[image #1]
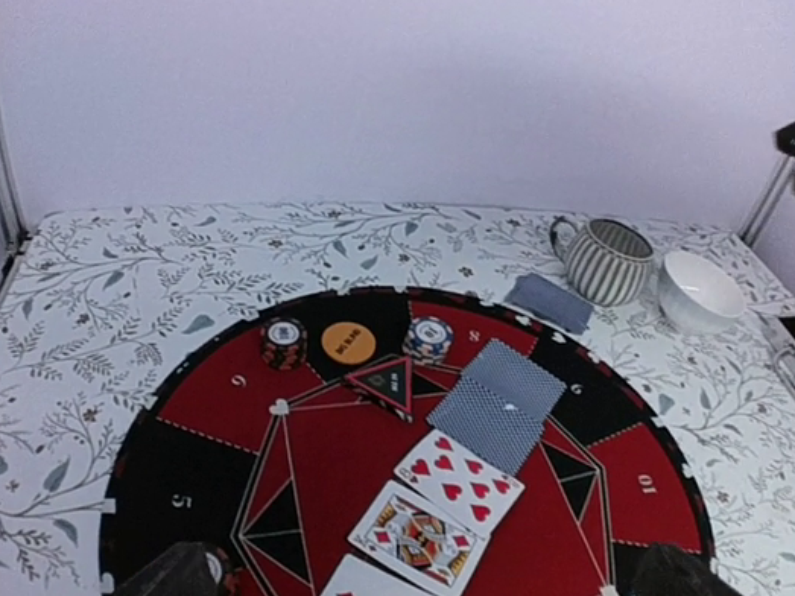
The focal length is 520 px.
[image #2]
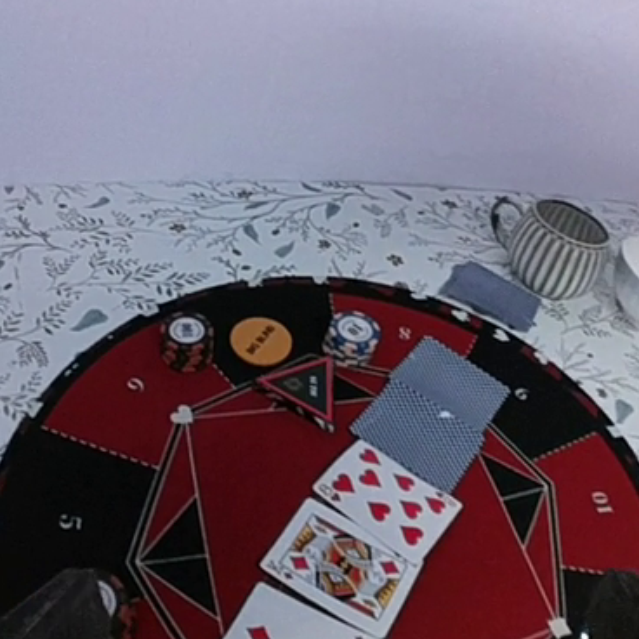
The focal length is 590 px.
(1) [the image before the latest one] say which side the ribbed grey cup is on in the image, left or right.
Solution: Right
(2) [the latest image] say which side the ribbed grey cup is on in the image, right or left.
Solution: Right
